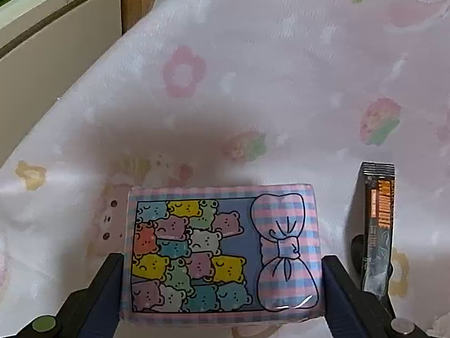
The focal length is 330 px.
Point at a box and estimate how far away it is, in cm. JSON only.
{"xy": [223, 254], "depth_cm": 10.9}
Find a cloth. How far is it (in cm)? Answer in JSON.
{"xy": [328, 58], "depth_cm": 14.9}
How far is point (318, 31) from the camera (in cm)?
13.9
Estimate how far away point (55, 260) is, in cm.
17.6
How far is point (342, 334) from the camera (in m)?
0.086
